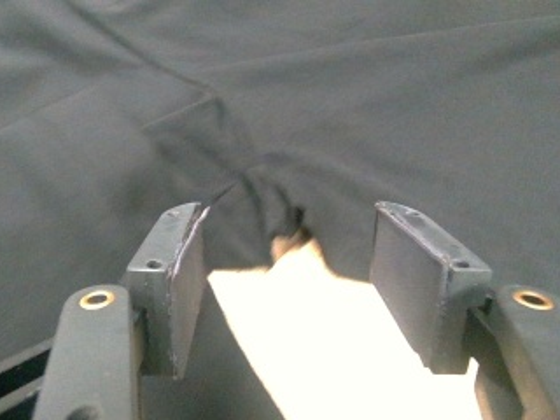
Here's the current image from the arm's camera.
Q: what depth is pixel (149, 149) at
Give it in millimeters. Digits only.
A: 178
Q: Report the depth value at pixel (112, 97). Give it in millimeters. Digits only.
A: 188
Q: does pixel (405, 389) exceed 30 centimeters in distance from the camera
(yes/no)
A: no
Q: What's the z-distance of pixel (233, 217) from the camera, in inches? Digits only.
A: 6.6
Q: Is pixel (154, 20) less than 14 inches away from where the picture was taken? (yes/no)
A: yes
